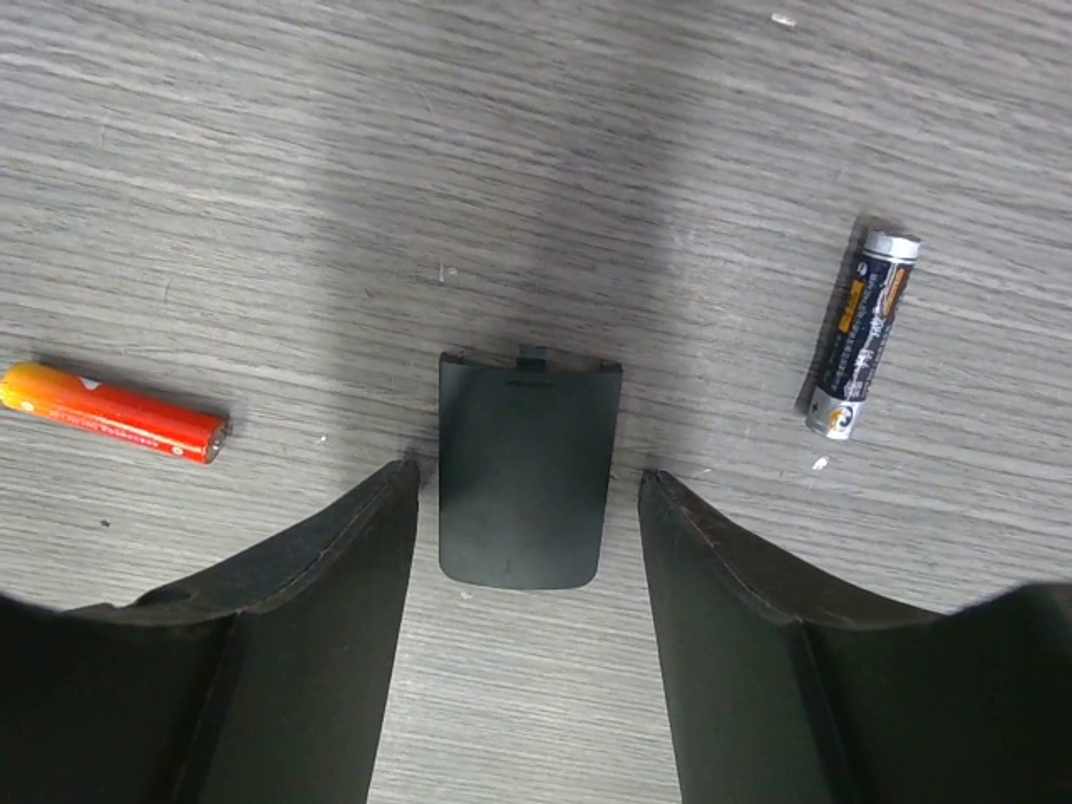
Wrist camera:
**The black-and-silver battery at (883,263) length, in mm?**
~41mm

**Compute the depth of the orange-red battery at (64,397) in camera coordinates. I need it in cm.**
~13.3cm

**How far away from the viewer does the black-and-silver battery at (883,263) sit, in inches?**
~4.8in

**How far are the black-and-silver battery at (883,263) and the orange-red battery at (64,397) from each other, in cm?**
~16.4cm

